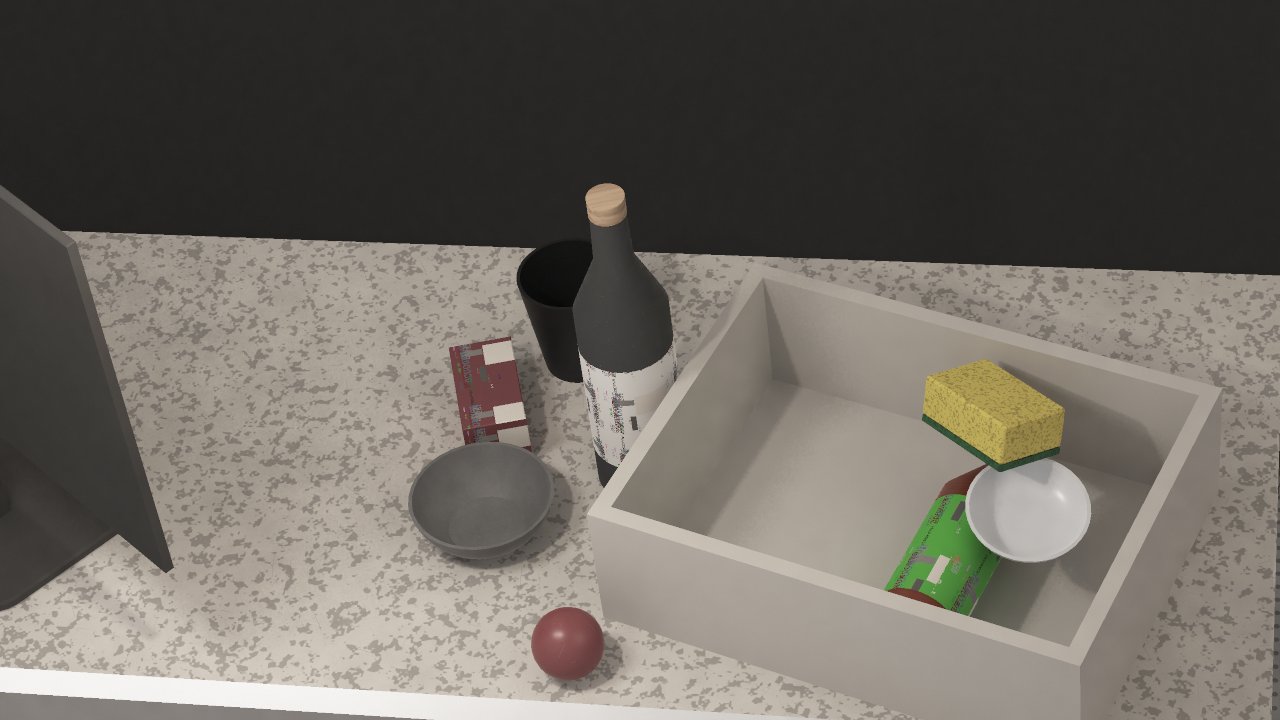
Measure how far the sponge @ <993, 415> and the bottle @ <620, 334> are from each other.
About 1.0 feet apart.

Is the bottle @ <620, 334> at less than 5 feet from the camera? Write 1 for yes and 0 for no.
0

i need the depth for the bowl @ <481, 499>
The bowl @ <481, 499> sits about 8.7 feet away.

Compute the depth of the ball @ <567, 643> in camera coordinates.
I'd say 8.1 feet.

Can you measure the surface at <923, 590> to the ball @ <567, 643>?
0.9 feet

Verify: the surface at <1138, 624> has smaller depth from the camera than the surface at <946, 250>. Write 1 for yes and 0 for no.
1

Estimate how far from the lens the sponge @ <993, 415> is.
The camera is 8.1 feet from the sponge @ <993, 415>.

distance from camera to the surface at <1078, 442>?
8.5 feet from the camera.

